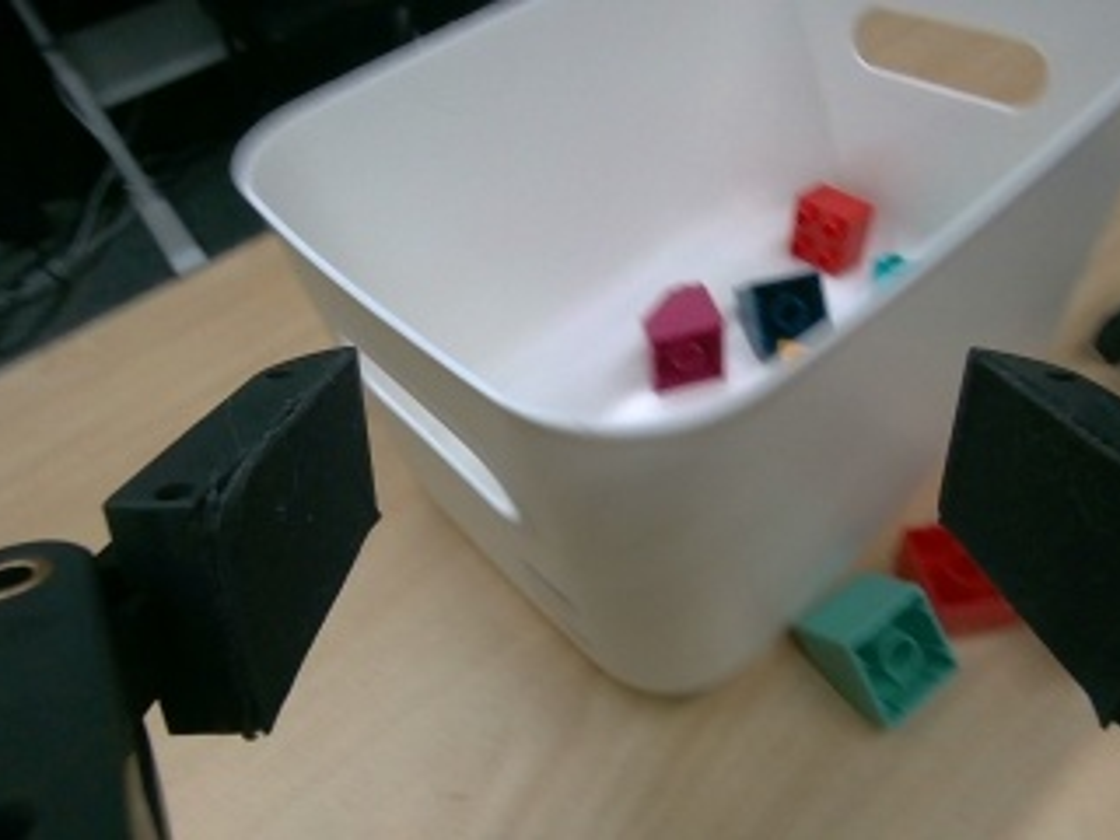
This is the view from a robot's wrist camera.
1. 0.02 m of clearance, enough for the teal brick? True or false?
false
2. In the actual world, the bin at (449, 211) is how far from the teal brick at (880, 642)? (in meters)
0.209 m
3. which one is more distant the teal brick or the bin
the bin
